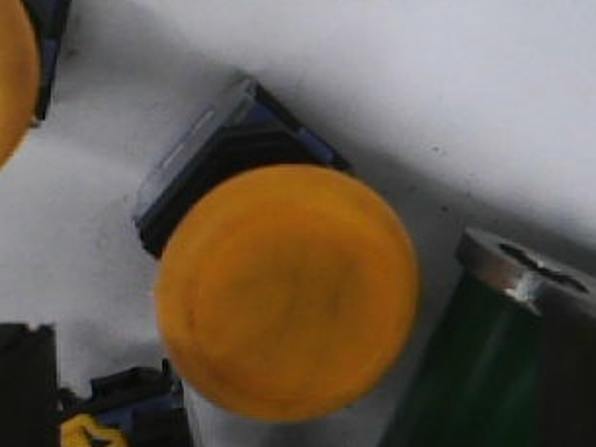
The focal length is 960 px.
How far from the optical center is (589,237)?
22.6 centimetres

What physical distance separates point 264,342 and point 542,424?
3.9 cm

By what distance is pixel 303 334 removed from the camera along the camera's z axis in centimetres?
13.9

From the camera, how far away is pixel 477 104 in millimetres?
213

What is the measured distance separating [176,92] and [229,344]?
80mm

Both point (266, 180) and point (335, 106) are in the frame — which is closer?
point (266, 180)

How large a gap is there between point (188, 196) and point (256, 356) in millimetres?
47

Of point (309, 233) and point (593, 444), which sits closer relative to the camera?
point (593, 444)

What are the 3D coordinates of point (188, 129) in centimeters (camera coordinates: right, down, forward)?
(-2.3, -2.0, 20.4)

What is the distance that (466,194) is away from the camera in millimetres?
218

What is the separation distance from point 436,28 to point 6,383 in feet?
0.439

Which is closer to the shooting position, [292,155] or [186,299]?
[186,299]

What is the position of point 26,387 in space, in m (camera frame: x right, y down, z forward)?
(-0.030, 0.018, 0.109)

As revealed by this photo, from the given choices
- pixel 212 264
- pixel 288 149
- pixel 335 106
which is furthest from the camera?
pixel 335 106

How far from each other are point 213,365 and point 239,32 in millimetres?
87

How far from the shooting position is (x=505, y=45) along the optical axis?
21.0cm

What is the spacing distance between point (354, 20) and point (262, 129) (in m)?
0.039

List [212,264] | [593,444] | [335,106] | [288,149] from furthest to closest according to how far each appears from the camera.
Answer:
[335,106]
[288,149]
[212,264]
[593,444]

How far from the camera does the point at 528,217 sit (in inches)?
8.75

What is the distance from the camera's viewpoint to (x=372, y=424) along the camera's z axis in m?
0.230

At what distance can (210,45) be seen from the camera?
7.87 inches

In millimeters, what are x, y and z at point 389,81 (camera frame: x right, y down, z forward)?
(20, -31, 208)

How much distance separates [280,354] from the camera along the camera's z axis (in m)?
0.139
